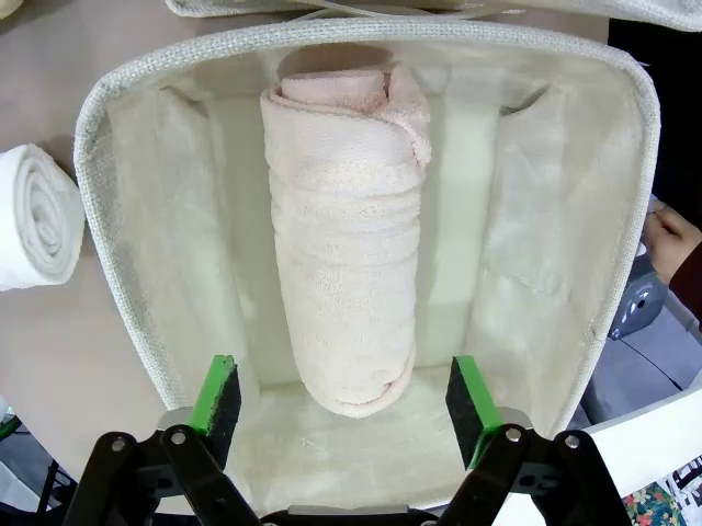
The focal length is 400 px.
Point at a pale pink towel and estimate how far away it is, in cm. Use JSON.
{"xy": [346, 242], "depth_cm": 18.1}
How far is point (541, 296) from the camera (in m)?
0.239
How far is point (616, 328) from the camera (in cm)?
100.7
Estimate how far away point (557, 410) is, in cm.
21.7
